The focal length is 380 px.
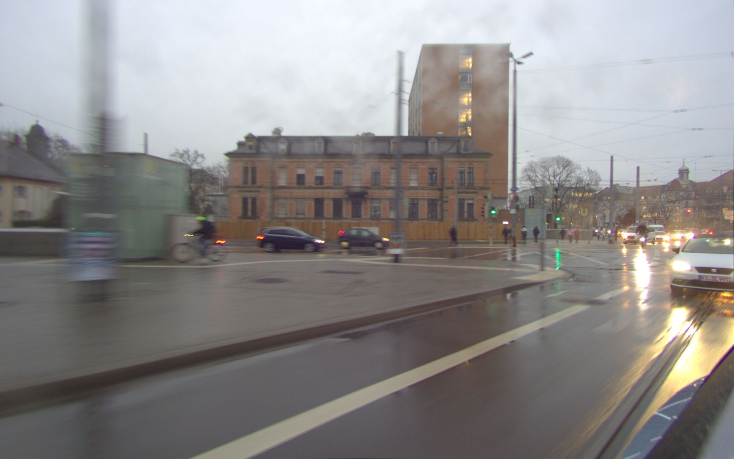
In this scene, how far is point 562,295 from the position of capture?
28.8ft

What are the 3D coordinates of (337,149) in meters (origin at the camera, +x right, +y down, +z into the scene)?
(-3.43, -10.11, 52.90)

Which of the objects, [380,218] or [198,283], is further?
[380,218]

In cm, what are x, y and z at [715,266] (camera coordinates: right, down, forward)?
(808, 91, 869)

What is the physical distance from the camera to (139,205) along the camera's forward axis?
48.5 feet

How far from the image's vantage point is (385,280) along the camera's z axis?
10124 millimetres

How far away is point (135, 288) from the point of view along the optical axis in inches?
324

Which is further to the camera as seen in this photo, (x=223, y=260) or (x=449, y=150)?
(x=449, y=150)

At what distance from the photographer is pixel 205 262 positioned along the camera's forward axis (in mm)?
14259

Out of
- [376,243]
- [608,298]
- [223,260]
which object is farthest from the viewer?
[376,243]

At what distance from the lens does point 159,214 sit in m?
15.8

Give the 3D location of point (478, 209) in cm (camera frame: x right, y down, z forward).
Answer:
(1546, -199, 5046)

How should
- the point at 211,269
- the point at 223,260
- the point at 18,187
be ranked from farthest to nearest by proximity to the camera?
the point at 18,187, the point at 223,260, the point at 211,269

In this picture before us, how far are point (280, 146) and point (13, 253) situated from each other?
119 ft

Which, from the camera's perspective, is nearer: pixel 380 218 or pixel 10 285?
pixel 10 285

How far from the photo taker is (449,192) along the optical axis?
166 ft

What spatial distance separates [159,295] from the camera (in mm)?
7364

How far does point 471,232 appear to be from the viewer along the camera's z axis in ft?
150

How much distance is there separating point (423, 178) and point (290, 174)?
18191 millimetres

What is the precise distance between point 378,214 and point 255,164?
59.3 feet

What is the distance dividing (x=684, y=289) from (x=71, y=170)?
2097 cm

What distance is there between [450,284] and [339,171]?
144 feet

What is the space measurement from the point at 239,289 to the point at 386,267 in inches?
257
